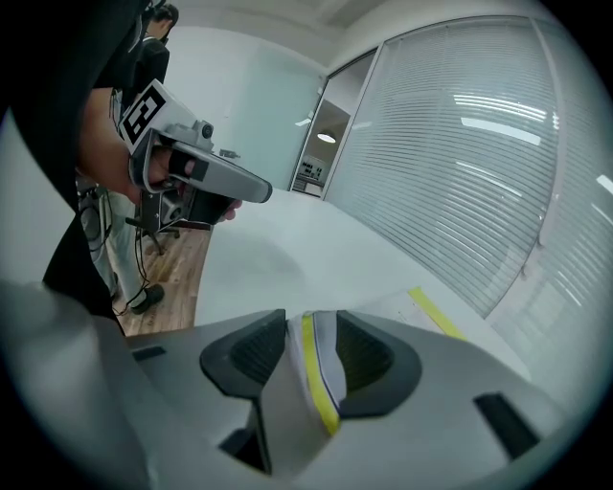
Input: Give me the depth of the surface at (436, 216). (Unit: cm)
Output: 41.6
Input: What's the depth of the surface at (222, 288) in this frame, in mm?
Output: 134
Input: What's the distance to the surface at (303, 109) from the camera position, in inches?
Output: 49.9
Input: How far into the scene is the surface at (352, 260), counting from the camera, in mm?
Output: 293
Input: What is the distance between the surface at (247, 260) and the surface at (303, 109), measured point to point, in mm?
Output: 1861
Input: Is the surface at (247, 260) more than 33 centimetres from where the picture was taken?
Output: no
